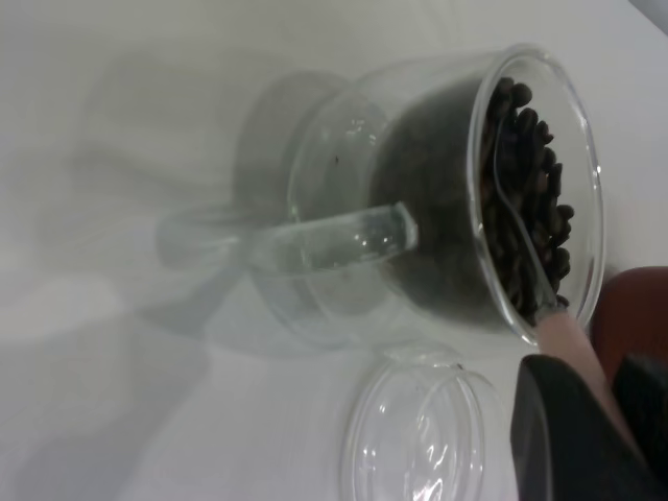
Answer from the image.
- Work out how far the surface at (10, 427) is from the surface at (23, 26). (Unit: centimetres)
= 9.7
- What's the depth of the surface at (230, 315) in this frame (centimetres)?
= 20.0
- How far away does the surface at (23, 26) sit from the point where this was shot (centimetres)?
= 15.9
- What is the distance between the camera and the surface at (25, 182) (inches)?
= 6.2
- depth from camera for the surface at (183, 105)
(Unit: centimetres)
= 19.2
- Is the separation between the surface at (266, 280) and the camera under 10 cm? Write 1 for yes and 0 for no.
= 0
